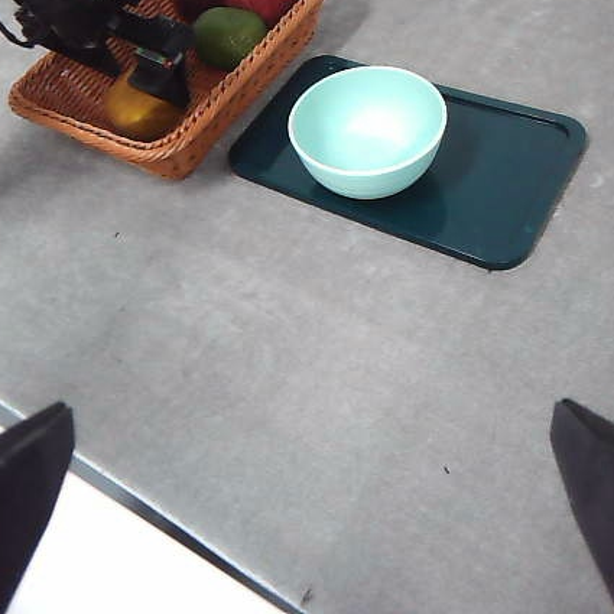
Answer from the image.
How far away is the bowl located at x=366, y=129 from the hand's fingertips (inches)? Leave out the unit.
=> 17.7
